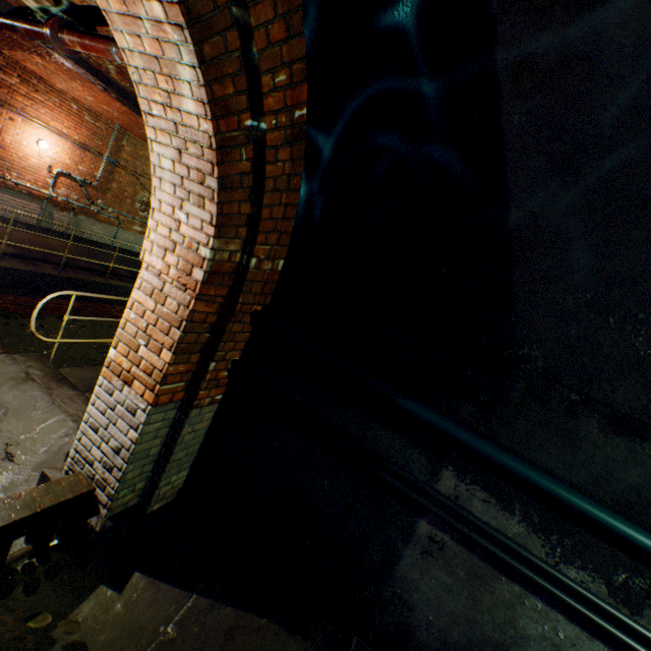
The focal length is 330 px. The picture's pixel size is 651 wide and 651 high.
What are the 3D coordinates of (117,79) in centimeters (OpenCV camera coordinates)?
(-352, -416, 552)

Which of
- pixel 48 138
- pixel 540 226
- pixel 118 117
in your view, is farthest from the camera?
pixel 118 117

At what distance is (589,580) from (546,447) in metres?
0.85

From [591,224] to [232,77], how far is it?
213cm

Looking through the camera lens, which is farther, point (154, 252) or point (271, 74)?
point (154, 252)

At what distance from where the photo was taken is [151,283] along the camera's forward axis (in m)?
2.66

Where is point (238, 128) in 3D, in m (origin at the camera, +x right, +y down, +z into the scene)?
(-0.55, -1.24, 2.04)

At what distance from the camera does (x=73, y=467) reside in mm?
2924

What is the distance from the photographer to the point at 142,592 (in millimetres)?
2660

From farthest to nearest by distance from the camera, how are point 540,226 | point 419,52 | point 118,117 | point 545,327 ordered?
point 118,117 > point 545,327 > point 540,226 > point 419,52

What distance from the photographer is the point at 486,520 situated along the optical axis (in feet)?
7.54

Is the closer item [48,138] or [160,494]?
[160,494]

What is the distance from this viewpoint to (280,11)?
175 cm

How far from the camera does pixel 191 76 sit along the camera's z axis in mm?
1777

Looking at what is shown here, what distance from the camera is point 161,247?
256 cm

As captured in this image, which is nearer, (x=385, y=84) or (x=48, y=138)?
(x=385, y=84)

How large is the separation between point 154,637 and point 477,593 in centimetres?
242

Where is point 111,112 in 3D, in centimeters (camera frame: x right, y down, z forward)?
(-621, -618, 944)

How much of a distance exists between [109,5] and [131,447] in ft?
9.50

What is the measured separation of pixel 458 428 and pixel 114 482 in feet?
9.16

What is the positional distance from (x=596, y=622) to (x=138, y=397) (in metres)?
3.44

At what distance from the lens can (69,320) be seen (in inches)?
373

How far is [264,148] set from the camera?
7.02 ft
